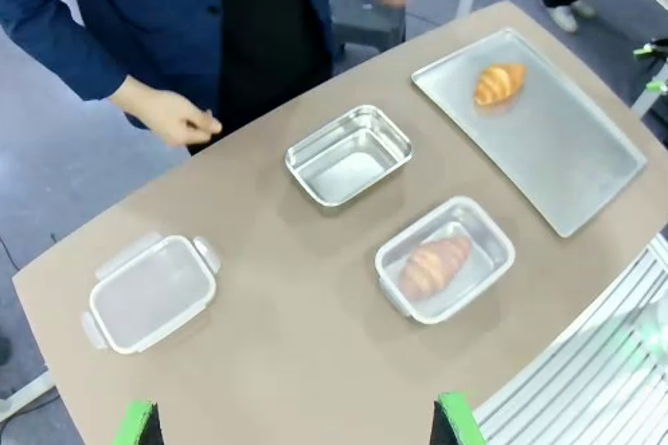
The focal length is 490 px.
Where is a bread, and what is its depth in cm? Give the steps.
Position in the image: (430, 268)
Opposite edges: (415, 250), (452, 279)
Size in pixels = √((452 - 415)² + (279 - 250)²) = 47 px
True size ≈ 7.0 cm
Depth = focal length · true size / size in pixels = 490 · 7.0 / 47 = 73.0 cm
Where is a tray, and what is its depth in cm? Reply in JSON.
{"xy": [554, 143], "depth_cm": 79.6}
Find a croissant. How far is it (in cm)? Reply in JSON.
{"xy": [500, 82], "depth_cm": 79.3}
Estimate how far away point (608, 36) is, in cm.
207.6
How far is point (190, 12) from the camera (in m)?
0.649
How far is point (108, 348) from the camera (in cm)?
70.1
